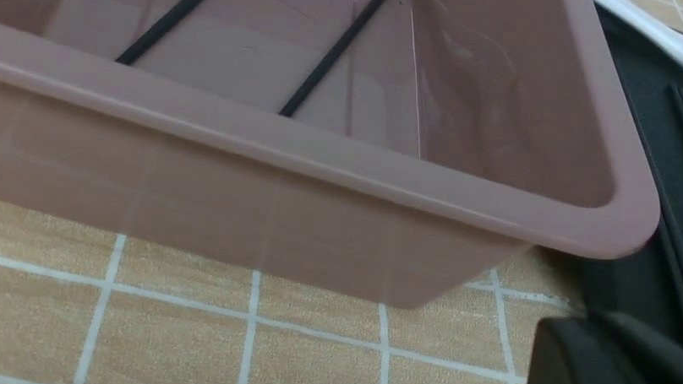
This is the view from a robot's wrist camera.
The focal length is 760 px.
**Question:** Check which of pixel (51, 198) and pixel (663, 84) is farther from the camera.
[A] pixel (663, 84)
[B] pixel (51, 198)
**Answer:** [A] pixel (663, 84)

**Question:** Let me know how far beyond pixel (99, 67) pixel (545, 113) sits along the viewing direction.
[A] 0.107 m
[B] 0.020 m
[C] 0.035 m
[D] 0.061 m
**Answer:** [A] 0.107 m

**Question:** Give me the difference in range between pixel (375, 126) and pixel (48, 357), the first being farther.
[A] 0.221 m
[B] 0.136 m
**Answer:** [B] 0.136 m

**Question:** How far away from the viewer does pixel (574, 269) sit?
[A] 0.173 m
[B] 0.088 m
[C] 0.339 m
[D] 0.045 m
**Answer:** [C] 0.339 m

